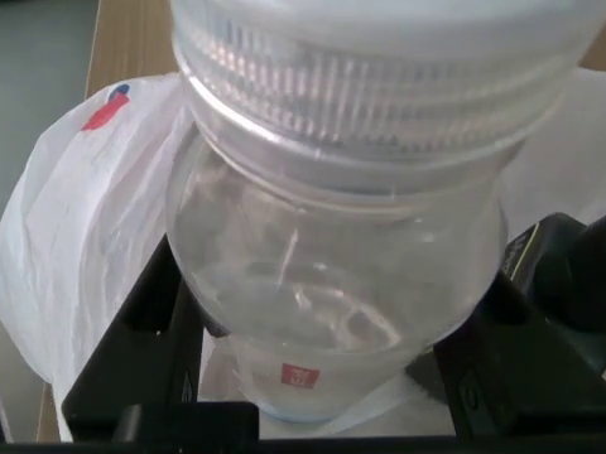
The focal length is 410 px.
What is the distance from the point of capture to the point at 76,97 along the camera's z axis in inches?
42.28

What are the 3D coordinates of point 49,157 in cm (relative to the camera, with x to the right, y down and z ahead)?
(-9.1, -2.5, 14.1)

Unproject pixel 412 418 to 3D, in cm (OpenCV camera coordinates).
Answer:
(5.7, 10.0, 22.0)

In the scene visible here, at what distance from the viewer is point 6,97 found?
3.411ft

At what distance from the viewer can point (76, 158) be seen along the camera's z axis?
0.14 meters

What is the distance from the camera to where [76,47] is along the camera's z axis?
114.7 centimetres

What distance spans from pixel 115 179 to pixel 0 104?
1209mm

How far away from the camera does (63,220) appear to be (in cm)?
12.8

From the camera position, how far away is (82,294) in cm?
11.9

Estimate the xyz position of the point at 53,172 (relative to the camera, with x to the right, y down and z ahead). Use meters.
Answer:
(-0.086, -0.019, 0.136)

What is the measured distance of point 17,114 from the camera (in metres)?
1.02

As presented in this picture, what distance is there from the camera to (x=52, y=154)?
14.2cm

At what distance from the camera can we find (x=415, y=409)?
22.2 cm
